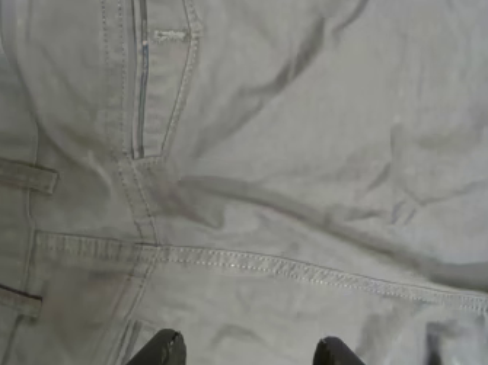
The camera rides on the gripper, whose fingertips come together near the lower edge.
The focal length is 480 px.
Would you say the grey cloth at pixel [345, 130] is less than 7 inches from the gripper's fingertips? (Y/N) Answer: N
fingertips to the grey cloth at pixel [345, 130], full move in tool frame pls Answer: 2.3 inches right / 1.0 inches down / 8.2 inches forward
